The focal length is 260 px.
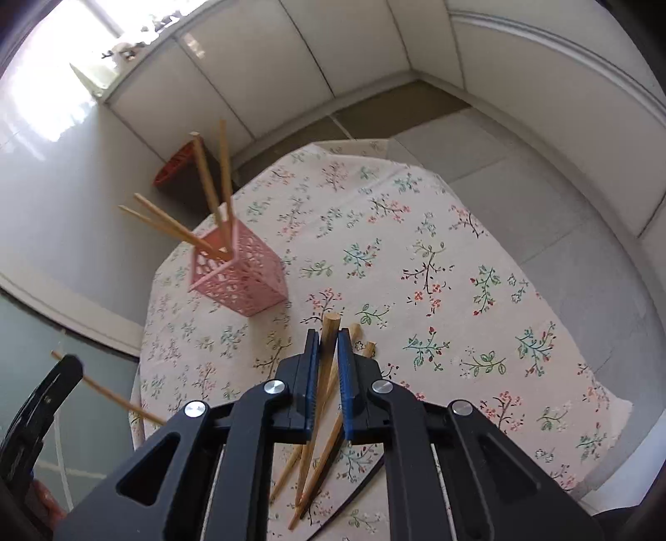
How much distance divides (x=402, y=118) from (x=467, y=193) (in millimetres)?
461

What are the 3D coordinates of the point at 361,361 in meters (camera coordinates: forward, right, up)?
(0.096, 0.013, -0.034)

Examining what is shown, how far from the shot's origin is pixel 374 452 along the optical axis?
0.636ft

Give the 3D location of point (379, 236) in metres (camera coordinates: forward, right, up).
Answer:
(0.299, 0.061, 0.045)

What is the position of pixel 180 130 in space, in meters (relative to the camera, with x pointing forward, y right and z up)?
(0.838, -0.634, 0.619)

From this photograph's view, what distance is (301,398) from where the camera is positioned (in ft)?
0.24

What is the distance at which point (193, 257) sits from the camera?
10.79 inches

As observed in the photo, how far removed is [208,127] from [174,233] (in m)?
0.91

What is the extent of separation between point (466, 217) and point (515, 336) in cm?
14.5

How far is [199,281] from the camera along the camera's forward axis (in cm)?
24.5

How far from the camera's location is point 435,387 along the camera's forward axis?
0.661ft

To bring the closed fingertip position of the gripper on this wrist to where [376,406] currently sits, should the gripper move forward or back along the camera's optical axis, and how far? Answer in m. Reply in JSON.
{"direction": "back", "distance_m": 0.056}

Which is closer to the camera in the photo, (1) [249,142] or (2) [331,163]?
(2) [331,163]

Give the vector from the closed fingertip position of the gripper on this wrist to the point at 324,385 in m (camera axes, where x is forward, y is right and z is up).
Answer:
(0.007, -0.003, -0.026)

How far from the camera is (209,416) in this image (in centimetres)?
6.4

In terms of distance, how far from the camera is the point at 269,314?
0.32 meters

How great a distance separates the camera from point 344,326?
0.874ft

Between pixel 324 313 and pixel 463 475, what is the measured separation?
0.802 ft

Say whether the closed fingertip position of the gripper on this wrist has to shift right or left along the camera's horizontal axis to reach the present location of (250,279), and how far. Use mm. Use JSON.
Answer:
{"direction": "left", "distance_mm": 85}

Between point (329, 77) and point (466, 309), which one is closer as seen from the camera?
point (466, 309)

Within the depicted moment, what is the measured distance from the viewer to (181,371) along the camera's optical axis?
33.6 cm

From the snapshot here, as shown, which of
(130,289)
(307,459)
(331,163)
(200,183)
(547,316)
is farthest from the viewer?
(200,183)

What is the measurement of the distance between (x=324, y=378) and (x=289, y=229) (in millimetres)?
271

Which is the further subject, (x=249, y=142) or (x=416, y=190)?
(x=249, y=142)

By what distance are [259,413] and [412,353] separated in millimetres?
191

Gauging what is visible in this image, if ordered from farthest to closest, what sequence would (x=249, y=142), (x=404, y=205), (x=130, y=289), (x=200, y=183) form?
(x=249, y=142), (x=200, y=183), (x=130, y=289), (x=404, y=205)

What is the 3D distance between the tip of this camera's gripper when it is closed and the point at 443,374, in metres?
0.14
